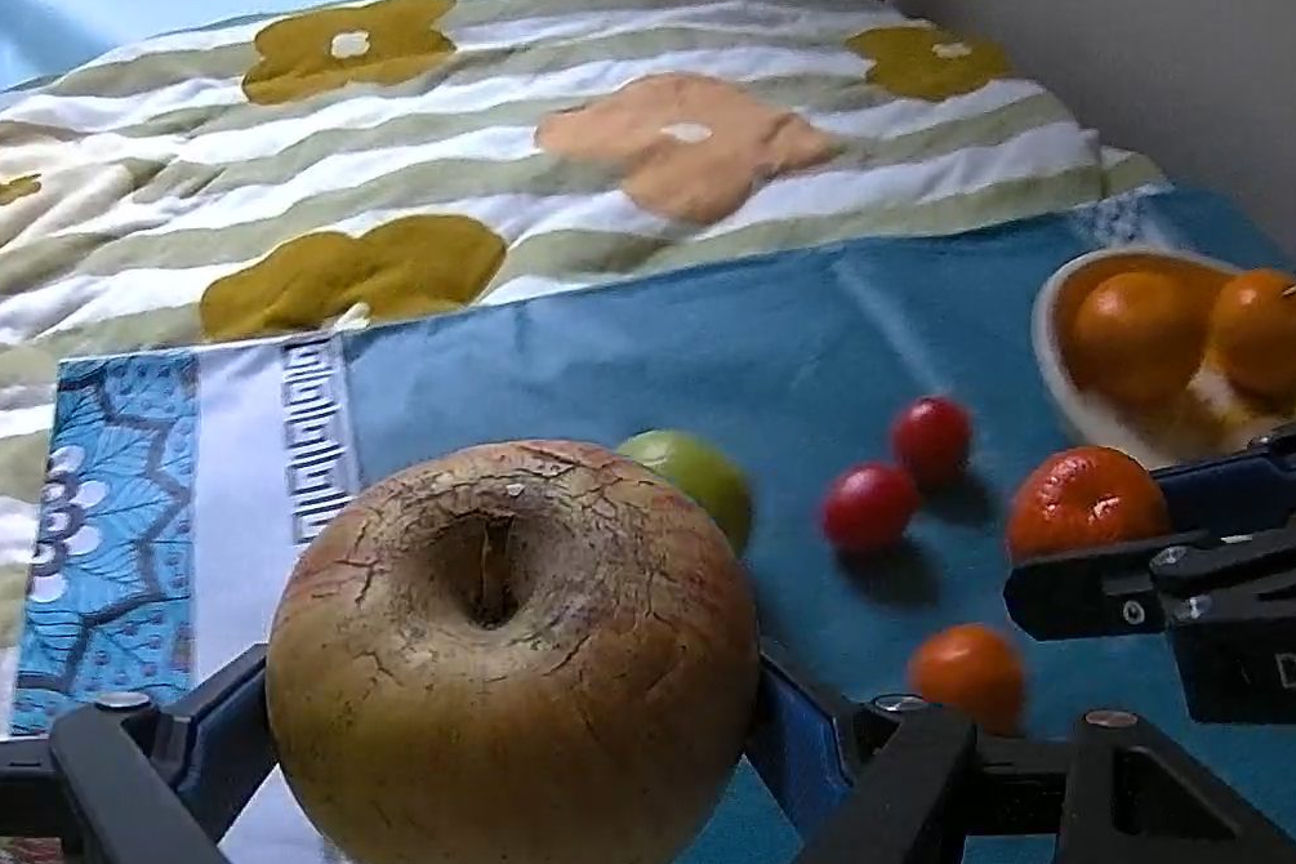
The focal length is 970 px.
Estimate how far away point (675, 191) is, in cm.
85.3
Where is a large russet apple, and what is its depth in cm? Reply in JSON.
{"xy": [512, 667], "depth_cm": 11.1}
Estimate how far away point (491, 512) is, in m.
0.127
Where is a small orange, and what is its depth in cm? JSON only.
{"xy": [970, 667], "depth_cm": 24.8}
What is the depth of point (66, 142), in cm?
101.2
